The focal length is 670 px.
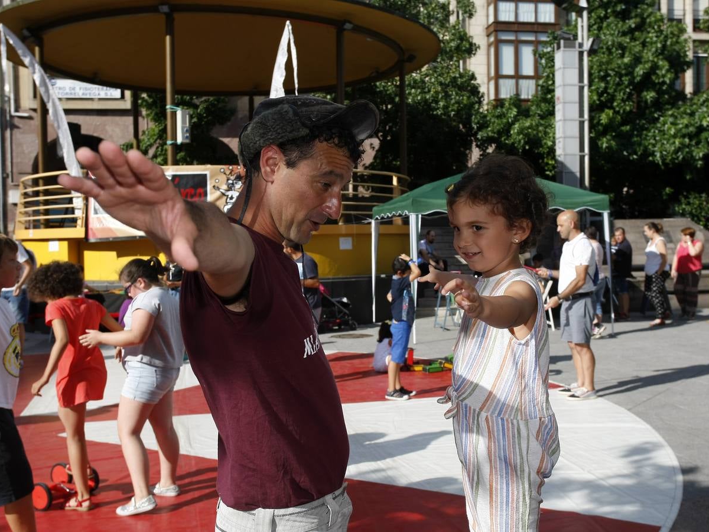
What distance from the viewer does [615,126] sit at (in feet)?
75.0

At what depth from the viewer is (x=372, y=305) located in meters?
14.4

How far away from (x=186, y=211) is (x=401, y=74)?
17634mm

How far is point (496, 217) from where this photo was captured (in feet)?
7.94

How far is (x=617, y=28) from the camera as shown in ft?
76.5

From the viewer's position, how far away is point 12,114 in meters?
25.8

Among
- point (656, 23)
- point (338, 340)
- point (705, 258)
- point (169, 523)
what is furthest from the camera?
point (656, 23)

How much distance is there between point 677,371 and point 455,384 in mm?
6876

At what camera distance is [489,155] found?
111 inches

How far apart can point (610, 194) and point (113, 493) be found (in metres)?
22.8

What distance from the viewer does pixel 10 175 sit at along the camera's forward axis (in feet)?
85.9

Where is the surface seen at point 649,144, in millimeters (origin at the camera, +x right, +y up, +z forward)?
(9879, 4063, 22417)

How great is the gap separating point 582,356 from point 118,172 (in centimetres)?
668

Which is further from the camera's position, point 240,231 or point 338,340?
point 338,340

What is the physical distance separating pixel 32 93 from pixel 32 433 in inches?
924

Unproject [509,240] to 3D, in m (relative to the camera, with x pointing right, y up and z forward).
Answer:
(0.57, 0.09, 2.47)

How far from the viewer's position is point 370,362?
953 cm

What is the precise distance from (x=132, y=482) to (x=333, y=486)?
10.4ft

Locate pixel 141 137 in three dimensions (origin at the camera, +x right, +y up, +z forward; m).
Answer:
(-7.61, 4.59, 24.03)

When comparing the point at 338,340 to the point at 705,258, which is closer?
the point at 338,340

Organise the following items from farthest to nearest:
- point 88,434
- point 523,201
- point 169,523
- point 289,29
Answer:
1. point 289,29
2. point 88,434
3. point 169,523
4. point 523,201

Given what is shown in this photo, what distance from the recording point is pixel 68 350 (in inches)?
170
